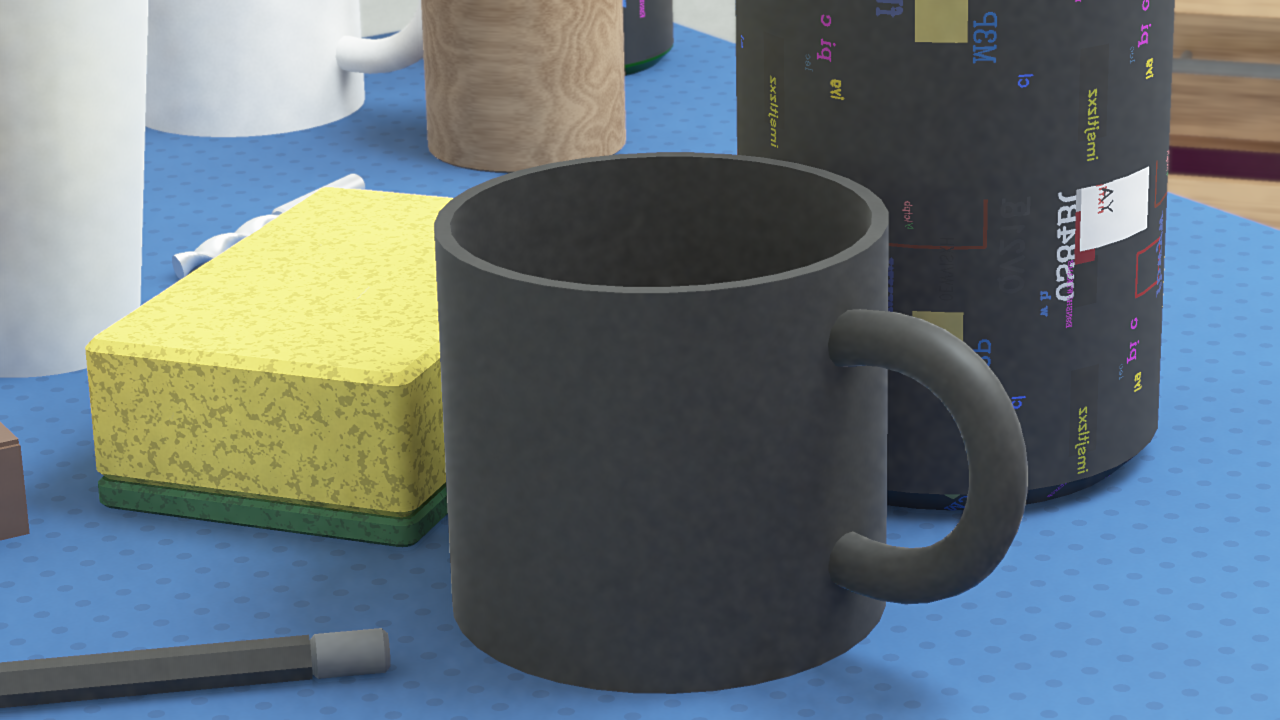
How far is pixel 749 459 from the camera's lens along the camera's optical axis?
1.712ft

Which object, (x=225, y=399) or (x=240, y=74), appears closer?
(x=225, y=399)

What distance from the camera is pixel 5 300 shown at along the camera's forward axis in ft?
2.237

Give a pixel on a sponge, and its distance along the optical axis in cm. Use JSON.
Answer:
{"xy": [286, 379], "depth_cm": 59.2}

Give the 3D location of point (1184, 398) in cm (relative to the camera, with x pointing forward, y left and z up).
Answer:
(66.2, -11.9, -0.8)

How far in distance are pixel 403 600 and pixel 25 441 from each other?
4.82 inches

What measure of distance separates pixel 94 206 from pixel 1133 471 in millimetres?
239

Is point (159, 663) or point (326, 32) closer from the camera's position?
point (159, 663)

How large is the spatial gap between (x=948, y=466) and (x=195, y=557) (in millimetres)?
150

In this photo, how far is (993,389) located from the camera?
0.509 metres

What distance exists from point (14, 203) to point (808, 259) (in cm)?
19.6

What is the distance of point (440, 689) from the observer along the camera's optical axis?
538 millimetres

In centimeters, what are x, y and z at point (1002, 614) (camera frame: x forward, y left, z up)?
(56.2, -6.7, -4.7)

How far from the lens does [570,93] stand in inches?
32.49

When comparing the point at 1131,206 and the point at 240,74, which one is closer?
the point at 1131,206

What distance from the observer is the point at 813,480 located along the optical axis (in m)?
0.530

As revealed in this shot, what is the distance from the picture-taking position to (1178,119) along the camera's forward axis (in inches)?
88.23

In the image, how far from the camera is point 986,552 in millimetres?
516
